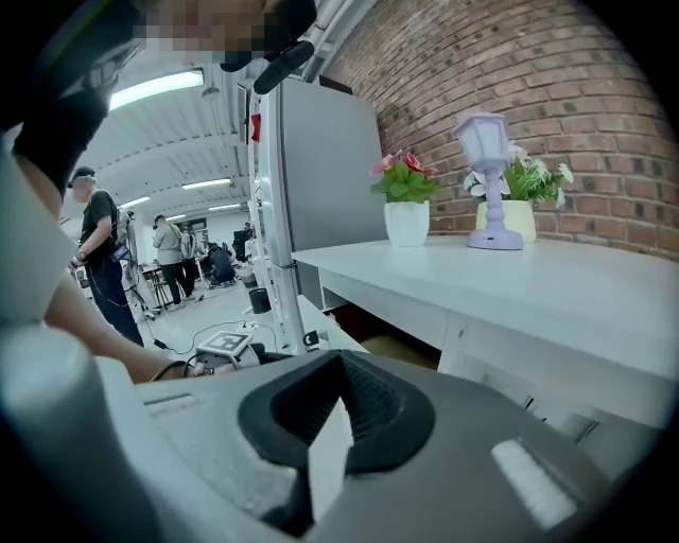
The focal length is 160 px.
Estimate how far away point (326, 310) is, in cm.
40.1
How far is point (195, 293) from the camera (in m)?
2.754
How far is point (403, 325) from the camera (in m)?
0.181
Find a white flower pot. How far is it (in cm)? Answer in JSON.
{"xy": [406, 220], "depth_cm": 22.1}
